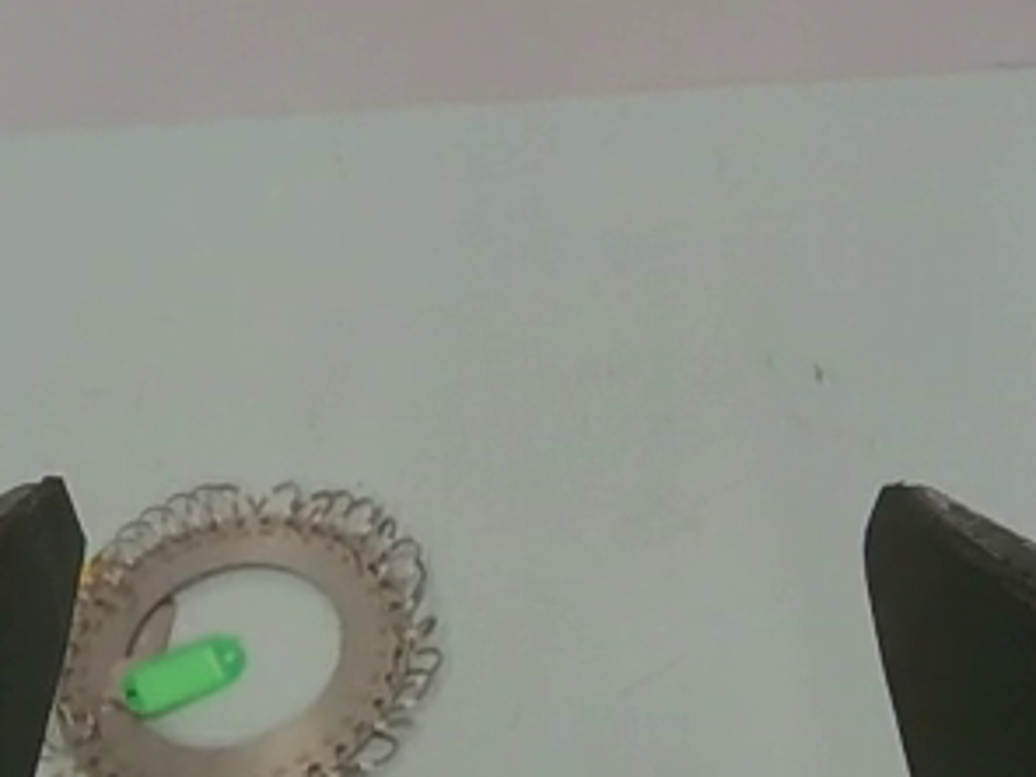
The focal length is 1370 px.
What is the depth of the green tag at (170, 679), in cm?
52.0
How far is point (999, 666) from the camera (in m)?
0.112
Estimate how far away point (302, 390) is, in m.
0.638
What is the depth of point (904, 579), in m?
0.137
